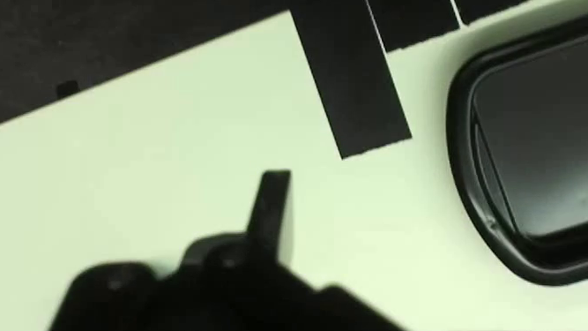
[request] I'd like the distance from the camera to the pan near (563,146). Give it in cm.
[reply] 39.7
[request] the depth at the spot at pixel (522,292)? Give it in cm.
[reply] 43.5
[request] please estimate depth for the spot at pixel (423,275)
Give it in cm.
[reply] 44.7
[request] What's the z-distance of the spot at pixel (50,173) from the camera? Give it in cm.
[reply] 49.2
[request] Estimate depth: the spot at pixel (479,107). Give it in cm.
[reply] 39.9
[request] If you measured from the camera, would the spot at pixel (77,3) or the spot at pixel (521,94) be closer?
[reply] spot at pixel (521,94)
